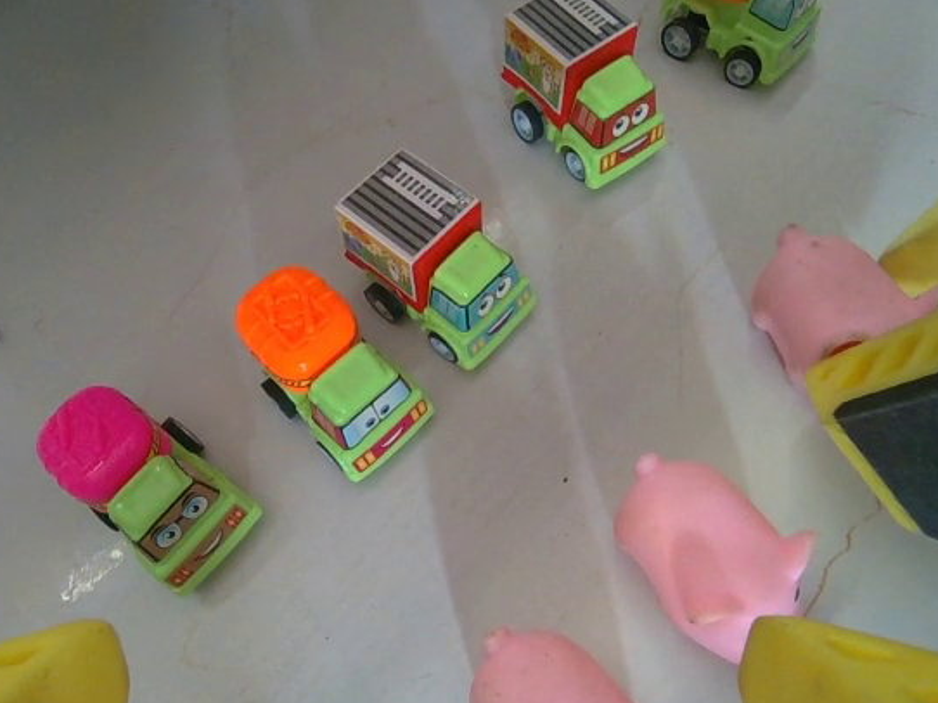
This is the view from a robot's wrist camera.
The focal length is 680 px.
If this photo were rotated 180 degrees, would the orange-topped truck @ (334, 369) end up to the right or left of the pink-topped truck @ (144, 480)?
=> left
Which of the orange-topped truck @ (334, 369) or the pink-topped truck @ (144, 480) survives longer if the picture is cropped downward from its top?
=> the pink-topped truck
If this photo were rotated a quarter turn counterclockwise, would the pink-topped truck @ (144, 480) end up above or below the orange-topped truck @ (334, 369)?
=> below
